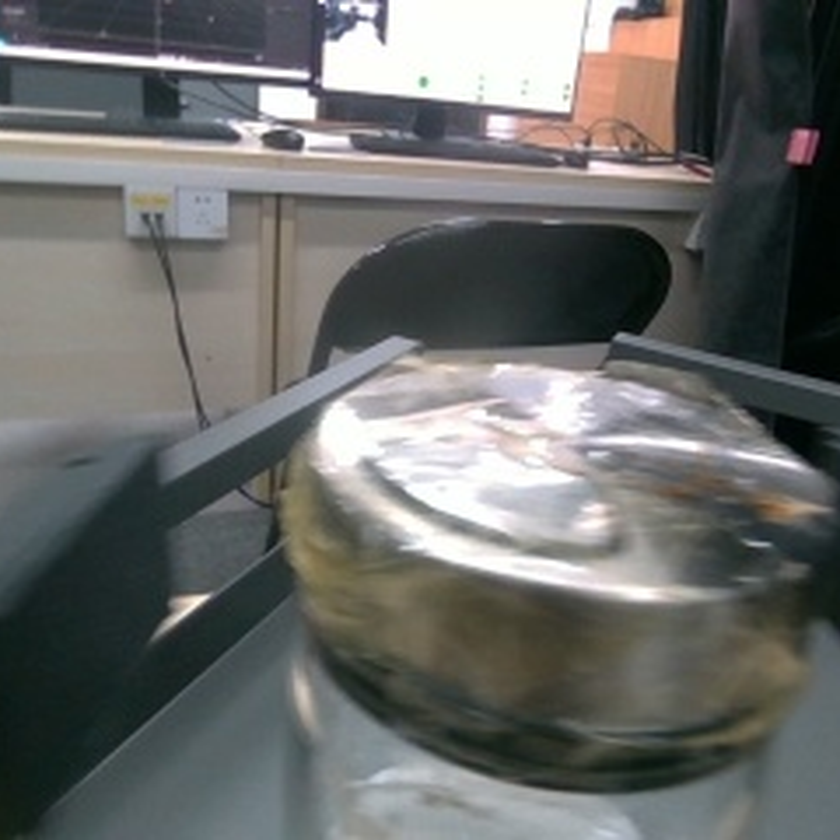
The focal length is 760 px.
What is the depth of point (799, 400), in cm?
29.3
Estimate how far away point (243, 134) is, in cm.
151.0
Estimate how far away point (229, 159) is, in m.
1.341
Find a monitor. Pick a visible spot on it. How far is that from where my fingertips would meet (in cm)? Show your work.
Where the fingertips would meet: at (481, 471), depth: about 11.4 cm
Monitor: at (428, 54), depth: about 163.5 cm
Forward = object depth - fingertip depth = 163.5 - 11.4 = 152.1 cm
Right of the fingertips: about 1.7 cm
Down from the fingertips: about -80.0 cm
Total distance = sqrt(forward^2 + right^2 + down^2) = sqrt(152.1^2 + 1.7^2 + (-80.0)^2) = 171.9 cm
